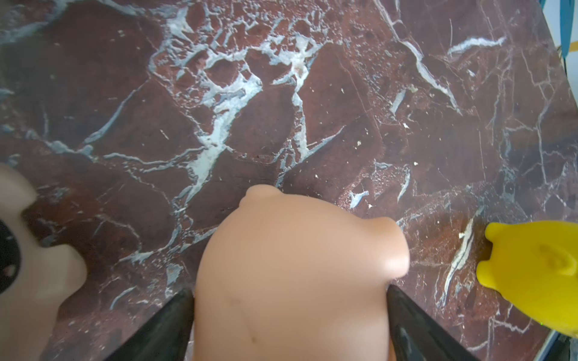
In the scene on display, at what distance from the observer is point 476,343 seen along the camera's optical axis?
23.5cm

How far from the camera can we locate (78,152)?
0.440 feet

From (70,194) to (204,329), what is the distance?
0.420ft

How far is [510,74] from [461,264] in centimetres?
26.7

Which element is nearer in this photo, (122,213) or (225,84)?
(122,213)

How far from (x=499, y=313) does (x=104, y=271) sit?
1.354 feet

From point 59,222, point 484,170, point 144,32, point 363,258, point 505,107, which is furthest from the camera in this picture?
point 505,107

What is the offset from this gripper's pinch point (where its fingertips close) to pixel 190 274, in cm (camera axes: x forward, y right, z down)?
(5.4, -7.3, 1.5)

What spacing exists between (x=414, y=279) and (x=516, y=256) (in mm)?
102

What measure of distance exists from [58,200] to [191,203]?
7.8 cm

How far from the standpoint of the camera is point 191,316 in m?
0.09

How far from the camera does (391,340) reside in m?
0.09

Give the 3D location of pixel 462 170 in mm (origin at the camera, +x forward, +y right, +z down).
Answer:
(246, 212, -10)

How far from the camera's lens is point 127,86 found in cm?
14.5

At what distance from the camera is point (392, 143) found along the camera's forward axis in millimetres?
216

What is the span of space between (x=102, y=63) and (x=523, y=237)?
0.40 m

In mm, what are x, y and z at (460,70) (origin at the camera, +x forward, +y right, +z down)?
(257, 219, -131)

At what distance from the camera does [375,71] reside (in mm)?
215

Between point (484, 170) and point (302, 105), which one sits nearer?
point (302, 105)

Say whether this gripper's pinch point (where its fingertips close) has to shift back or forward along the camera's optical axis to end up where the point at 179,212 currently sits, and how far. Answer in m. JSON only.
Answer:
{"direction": "forward", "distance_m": 0.055}

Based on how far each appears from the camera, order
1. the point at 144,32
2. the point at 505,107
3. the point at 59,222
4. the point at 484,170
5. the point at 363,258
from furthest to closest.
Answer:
the point at 505,107 → the point at 484,170 → the point at 144,32 → the point at 59,222 → the point at 363,258

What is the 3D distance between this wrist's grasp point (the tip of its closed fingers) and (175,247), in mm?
98

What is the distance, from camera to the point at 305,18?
0.19 metres

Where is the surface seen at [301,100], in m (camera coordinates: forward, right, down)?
(0.186, 0.012, -0.069)

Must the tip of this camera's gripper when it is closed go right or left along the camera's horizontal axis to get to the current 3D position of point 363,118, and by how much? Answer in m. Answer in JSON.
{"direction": "right", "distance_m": 0.077}

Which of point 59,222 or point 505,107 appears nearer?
point 59,222

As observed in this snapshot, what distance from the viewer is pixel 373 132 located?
0.21 m
